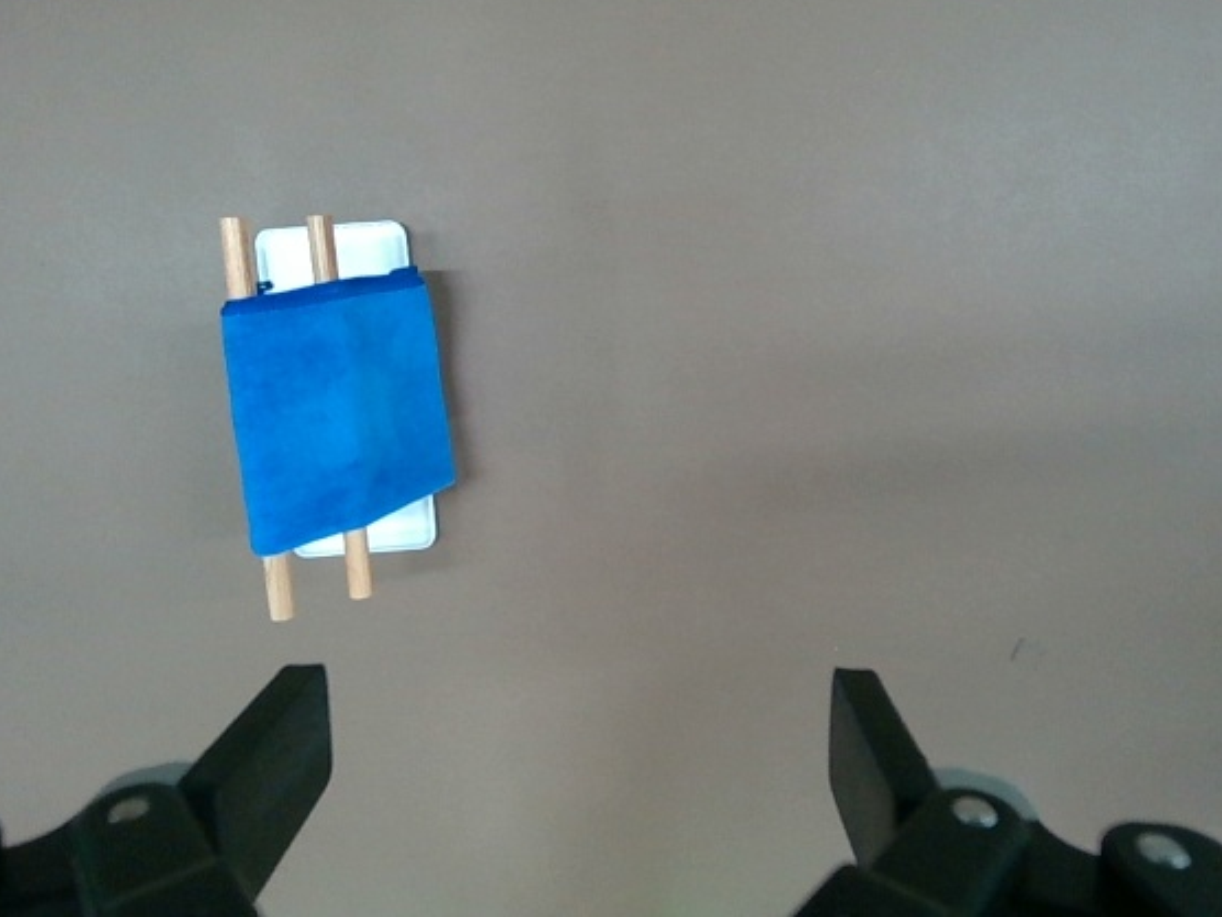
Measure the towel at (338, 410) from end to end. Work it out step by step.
Actual size: about 15.1 cm
Endpoints: (319, 285), (357, 528)
Size in the image = sqrt((357 - 319)^2 + (528 - 285)^2) = 246 px
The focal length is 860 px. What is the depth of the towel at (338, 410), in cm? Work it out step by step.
Depth = focal length * actual size / size in the image = 860 * 15.1 / 246 = 52.8 cm
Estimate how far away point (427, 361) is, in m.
0.585
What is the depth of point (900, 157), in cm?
62.3
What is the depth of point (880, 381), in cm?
64.2
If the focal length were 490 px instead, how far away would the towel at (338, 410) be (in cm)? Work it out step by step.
Depth = focal length * actual size / size in the image = 490 * 15.1 / 246 = 30.1 cm
